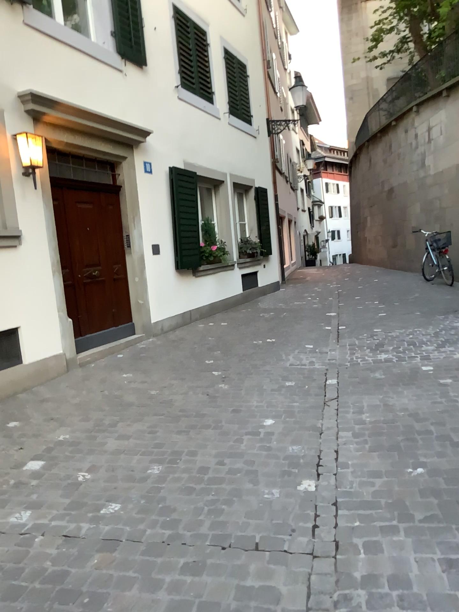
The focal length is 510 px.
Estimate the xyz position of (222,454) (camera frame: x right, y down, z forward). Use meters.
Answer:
(-0.04, 0.96, 3.13)

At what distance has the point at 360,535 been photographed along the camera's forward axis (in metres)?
2.20

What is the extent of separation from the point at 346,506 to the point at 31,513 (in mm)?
1570

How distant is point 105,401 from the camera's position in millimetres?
4207

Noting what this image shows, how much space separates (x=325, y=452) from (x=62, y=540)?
61.0 inches

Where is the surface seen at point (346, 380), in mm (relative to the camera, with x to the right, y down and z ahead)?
(1027, 702, 4410)

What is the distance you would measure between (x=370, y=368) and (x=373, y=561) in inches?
109

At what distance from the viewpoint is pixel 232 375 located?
190 inches

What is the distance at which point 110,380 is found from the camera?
4828mm

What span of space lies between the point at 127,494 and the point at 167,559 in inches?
24.8

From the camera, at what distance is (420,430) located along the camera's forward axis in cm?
319

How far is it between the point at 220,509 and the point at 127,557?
52 centimetres

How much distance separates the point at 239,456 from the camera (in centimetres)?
308

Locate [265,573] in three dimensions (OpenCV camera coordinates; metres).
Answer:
(0.15, 1.09, 2.02)

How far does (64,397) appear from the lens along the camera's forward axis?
14.4ft

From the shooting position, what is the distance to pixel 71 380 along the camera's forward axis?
4910 mm

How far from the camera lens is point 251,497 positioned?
260cm
